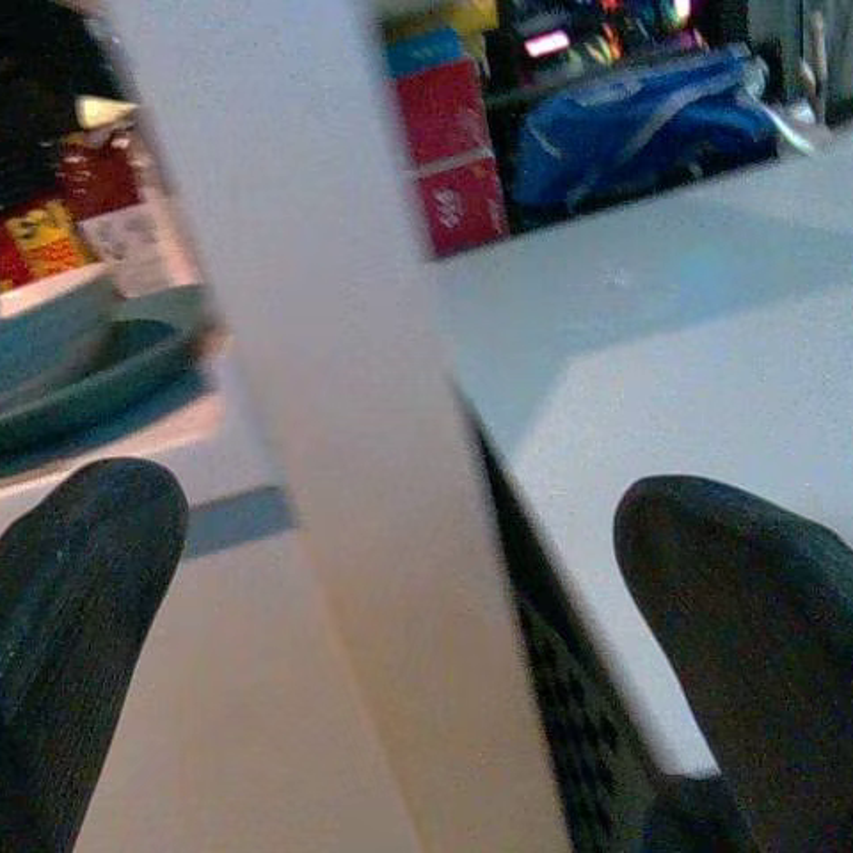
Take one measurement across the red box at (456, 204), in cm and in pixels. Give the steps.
True size: about 8.9 cm
Edge pixels: (426, 211), (500, 194)
Apparent size = sqrt((500 - 426)^2 + (211 - 194)^2) = 76 px
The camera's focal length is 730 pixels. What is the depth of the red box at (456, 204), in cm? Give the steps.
Depth = focal length * true size / apparent size = 730 * 8.9 / 76 = 85.5 cm
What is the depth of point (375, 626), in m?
0.37
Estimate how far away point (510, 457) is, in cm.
38.0
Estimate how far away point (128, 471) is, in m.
0.09
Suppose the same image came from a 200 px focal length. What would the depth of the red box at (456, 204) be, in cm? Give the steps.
Depth = focal length * true size / apparent size = 200 * 8.9 / 76 = 23.4 cm
